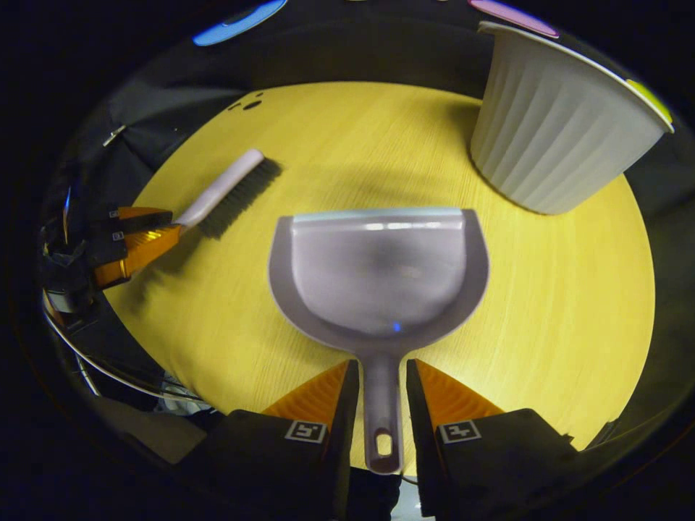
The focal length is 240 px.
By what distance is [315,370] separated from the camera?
0.678 ft

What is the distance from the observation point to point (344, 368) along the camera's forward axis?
0.445 ft

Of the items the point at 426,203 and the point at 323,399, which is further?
the point at 426,203

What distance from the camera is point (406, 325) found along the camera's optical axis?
196mm

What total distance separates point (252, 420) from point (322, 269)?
168 millimetres

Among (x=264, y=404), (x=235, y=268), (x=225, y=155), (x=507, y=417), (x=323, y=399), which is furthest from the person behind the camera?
(x=225, y=155)

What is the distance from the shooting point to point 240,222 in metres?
0.29

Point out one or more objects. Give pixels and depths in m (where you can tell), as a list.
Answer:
- garbage bin (559, 137)
- dustpan (378, 275): 0.215 m

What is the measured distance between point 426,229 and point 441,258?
3.6cm

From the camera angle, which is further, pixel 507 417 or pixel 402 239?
pixel 402 239

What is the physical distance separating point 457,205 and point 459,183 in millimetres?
40

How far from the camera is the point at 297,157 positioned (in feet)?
1.03

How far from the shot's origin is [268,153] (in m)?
0.33

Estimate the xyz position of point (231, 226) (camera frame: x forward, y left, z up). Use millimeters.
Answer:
(287, 160, 52)

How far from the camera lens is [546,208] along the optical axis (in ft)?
0.65

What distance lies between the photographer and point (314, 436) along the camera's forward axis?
0.06m

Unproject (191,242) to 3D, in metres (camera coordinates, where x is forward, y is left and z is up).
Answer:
(0.300, 0.244, 0.032)

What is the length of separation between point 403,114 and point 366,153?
139 mm
